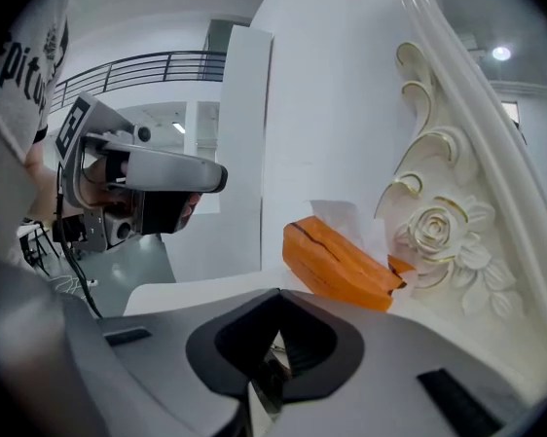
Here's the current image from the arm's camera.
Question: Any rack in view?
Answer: no

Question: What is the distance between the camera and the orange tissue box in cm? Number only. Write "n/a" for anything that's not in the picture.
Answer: 13

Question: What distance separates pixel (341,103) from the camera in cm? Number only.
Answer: 23

